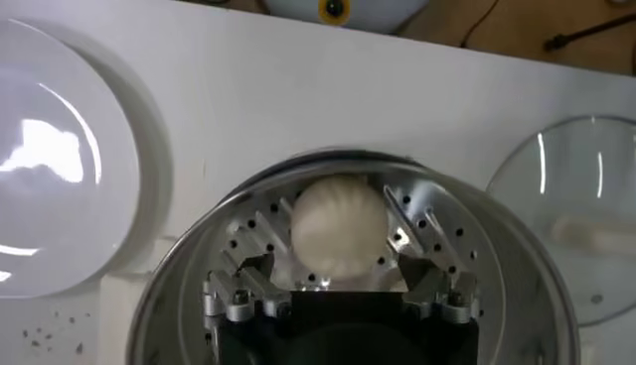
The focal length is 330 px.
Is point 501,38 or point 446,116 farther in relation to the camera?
point 501,38

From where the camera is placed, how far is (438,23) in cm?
108.4

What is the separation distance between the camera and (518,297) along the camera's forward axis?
0.26m

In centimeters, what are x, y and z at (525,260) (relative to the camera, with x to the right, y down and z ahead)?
(14.3, 5.4, 22.6)

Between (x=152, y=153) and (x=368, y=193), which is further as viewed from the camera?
(x=152, y=153)

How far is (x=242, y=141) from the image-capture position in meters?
0.40

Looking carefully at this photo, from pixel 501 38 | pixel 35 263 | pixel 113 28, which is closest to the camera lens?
pixel 113 28

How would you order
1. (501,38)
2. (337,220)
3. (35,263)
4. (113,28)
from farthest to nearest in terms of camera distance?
(501,38) → (35,263) → (113,28) → (337,220)

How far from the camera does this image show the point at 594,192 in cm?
42.4

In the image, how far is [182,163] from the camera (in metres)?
0.40

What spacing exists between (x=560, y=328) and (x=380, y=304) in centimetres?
15.1

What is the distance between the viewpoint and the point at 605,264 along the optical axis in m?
0.44

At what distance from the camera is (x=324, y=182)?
24.2 centimetres

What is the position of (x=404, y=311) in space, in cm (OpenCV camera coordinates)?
(3.9, 6.0, 15.2)

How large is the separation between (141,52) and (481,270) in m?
0.42

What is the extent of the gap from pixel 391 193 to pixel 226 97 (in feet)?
0.78

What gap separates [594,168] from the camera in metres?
0.42

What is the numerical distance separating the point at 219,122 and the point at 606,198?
1.674 feet

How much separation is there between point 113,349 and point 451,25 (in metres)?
1.23

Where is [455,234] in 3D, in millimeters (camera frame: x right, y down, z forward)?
(113, 43, 273)

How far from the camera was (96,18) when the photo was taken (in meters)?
0.36

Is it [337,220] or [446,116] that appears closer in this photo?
[337,220]

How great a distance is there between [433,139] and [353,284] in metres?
0.22
